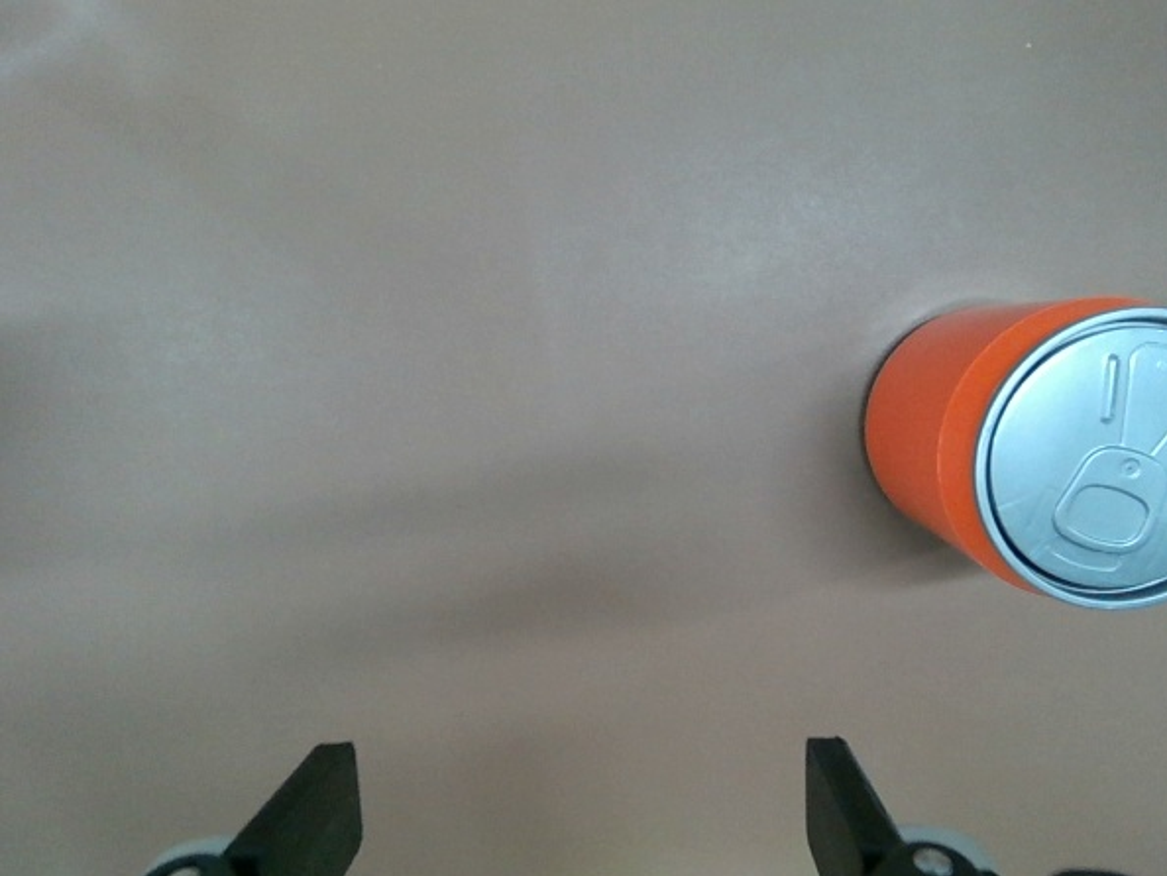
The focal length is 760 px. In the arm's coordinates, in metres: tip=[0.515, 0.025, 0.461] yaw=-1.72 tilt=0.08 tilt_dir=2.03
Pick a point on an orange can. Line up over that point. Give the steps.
Orange can: pixel (1071, 440)
Going straight down, the gripper lands at: (654, 454)
Offset right in the picture: about 0.234 m
Offset up in the picture: about 0.034 m
Picture right, in the arm's axes = (cos(yaw), sin(yaw)) = (cos(-1.72), sin(-1.72)) = (-0.149, -0.989)
Picture up, in the arm's axes = (-sin(yaw), cos(yaw)) = (0.989, -0.149)
Move = offset right * picture right + offset up * picture up = 0.234 * (-0.149, -0.989) + 0.034 * (0.989, -0.149) = (-0.001, -0.236) m
New position = tip + move = (0.515, 0.025) + (-0.001, -0.236) = (0.514, -0.211) m
Distance to move = sqrt((-0.001)^2 + (-0.236)^2) = 0.236 m
Lined up before the move (within 0.02 m)? 0.236 >= 0.02, so no
